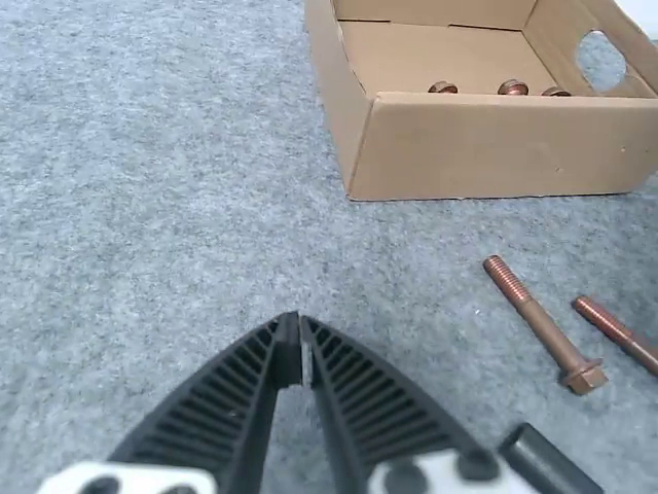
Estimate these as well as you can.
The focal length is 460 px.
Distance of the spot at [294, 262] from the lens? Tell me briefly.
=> Roughly 0.226m.
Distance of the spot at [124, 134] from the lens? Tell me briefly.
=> Roughly 0.259m.
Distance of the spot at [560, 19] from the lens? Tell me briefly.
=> Roughly 0.351m.
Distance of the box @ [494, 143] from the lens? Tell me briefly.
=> Roughly 0.234m.
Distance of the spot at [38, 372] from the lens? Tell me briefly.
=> Roughly 0.179m.
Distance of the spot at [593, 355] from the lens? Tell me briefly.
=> Roughly 0.222m.
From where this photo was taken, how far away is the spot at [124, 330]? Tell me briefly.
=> The camera is 0.194m from the spot at [124, 330].
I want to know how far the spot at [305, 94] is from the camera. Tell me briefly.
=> 0.306m, roughly.
